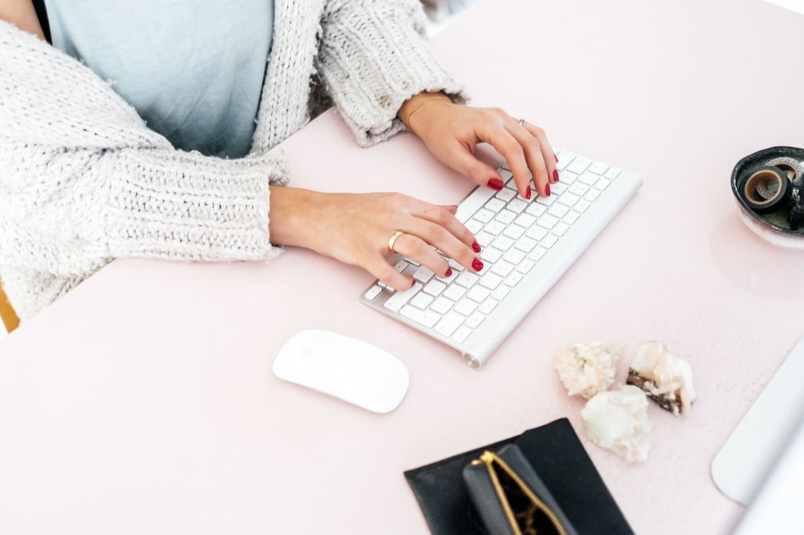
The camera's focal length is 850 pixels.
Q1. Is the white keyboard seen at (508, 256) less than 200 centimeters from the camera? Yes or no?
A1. yes

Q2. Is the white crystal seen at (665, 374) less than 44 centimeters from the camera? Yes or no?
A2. no

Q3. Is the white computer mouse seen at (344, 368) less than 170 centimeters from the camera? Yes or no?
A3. yes

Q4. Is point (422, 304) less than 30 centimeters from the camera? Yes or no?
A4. no

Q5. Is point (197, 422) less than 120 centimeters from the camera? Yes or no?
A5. yes

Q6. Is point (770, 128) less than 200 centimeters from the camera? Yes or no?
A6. yes

